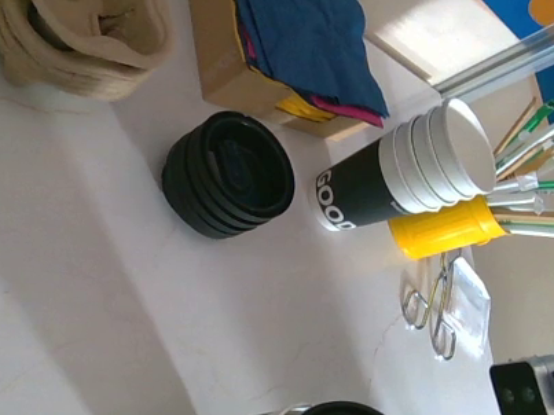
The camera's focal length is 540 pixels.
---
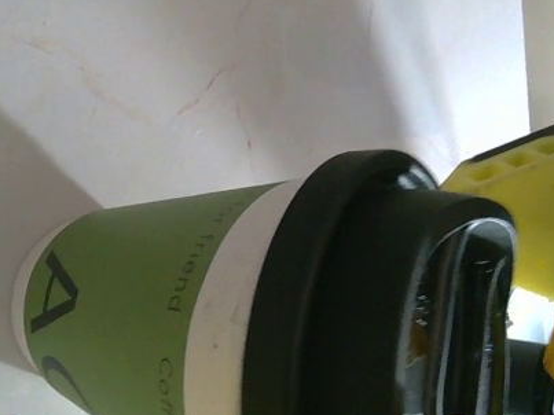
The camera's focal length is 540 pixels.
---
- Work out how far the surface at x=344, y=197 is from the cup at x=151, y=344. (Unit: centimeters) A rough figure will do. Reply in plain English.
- Somewhere around 5 centimeters.
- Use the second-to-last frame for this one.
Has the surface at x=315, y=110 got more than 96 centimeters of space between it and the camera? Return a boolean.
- false
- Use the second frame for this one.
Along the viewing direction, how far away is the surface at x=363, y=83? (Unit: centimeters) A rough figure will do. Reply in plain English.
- Somewhere near 33 centimeters.
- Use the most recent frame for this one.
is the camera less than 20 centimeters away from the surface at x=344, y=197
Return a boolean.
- true
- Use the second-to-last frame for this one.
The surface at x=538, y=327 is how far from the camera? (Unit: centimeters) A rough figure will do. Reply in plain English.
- 80 centimeters from the camera.
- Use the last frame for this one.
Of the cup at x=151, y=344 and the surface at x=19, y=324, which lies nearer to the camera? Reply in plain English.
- That would be the cup at x=151, y=344.
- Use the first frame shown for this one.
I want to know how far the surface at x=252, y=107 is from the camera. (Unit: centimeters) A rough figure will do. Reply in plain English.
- The depth is 52 centimeters.
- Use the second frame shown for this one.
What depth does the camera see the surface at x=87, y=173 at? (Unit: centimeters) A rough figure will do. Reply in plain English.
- It's 18 centimeters away.
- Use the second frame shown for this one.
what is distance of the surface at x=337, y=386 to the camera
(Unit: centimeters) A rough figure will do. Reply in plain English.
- Roughly 8 centimeters from the viewpoint.
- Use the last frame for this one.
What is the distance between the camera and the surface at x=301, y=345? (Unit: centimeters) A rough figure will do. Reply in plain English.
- The depth is 8 centimeters.
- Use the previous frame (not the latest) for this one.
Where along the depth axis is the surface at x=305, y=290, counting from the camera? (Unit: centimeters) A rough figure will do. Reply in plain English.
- 51 centimeters.
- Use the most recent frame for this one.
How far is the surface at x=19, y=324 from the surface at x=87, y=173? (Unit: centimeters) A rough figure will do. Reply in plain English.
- Estimated: 6 centimeters.
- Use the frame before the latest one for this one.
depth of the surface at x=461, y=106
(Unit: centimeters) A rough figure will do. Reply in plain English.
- About 50 centimeters from the camera.
